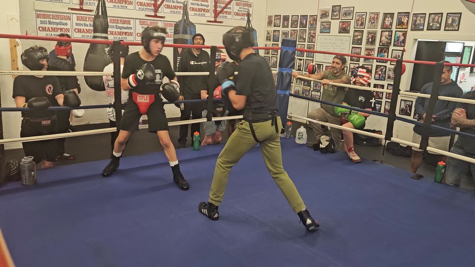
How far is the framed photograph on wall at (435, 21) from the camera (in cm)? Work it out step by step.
Endpoints: (434, 13), (434, 30)
Actual span: about 24.2 cm
Apparent span = 30 - 13 = 17 px
Focal length: about 380 px
Distance from the camera = focal length * actual span / apparent span = 380 * 24.2 / 17 = 540.9 cm
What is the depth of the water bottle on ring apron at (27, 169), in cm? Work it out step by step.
Endpoints: (27, 156), (29, 185)
Actual span: about 22.6 cm
Apparent span = sqrt((29 - 27)^2 + (185 - 156)^2) = 29 px
Distance from the camera = focal length * actual span / apparent span = 380 * 22.6 / 29 = 296.1 cm
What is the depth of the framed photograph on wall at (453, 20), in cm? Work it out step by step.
Endpoints: (452, 12), (452, 30)
Actual span: about 24.2 cm
Apparent span = 30 - 12 = 18 px
Distance from the camera = focal length * actual span / apparent span = 380 * 24.2 / 18 = 510.9 cm
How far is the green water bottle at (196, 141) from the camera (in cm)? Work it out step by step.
Endpoints: (196, 131), (196, 150)
Actual span: about 20.9 cm
Apparent span = 150 - 131 = 19 px
Distance from the camera = focal length * actual span / apparent span = 380 * 20.9 / 19 = 418.0 cm
